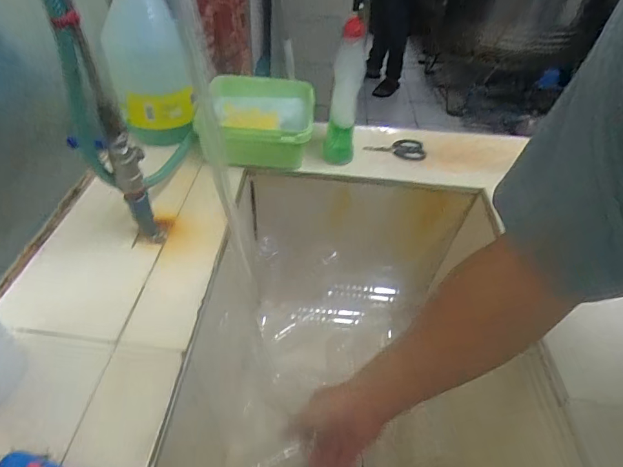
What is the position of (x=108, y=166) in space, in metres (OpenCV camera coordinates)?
(-0.241, -0.080, 0.446)

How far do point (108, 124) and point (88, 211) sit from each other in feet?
0.55

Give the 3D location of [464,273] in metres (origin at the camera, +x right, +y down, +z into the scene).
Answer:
(0.160, 0.043, 0.428)

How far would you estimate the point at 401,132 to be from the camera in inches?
32.48

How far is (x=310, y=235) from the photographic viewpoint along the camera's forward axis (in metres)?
0.77

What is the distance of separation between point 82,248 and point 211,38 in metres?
0.88

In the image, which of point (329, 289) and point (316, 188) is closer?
point (316, 188)

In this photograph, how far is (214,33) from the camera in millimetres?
1128

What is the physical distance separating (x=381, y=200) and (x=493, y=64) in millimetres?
516

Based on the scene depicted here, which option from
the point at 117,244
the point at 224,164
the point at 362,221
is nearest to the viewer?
the point at 117,244

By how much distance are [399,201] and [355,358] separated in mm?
353

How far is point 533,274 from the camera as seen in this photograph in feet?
1.26

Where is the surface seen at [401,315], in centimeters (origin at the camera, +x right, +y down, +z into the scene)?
(19.8, 18.2, 88.6)

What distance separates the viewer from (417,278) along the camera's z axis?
2.753 ft

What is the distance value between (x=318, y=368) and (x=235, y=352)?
0.587 feet

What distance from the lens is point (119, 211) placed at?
53.9 cm

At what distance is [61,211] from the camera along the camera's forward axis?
1.856 ft

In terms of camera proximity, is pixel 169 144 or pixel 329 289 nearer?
pixel 169 144

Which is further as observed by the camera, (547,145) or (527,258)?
(527,258)

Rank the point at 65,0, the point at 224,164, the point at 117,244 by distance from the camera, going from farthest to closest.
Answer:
the point at 224,164, the point at 117,244, the point at 65,0

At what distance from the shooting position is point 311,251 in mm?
793

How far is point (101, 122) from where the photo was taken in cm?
40.4

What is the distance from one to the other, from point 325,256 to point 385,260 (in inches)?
4.85
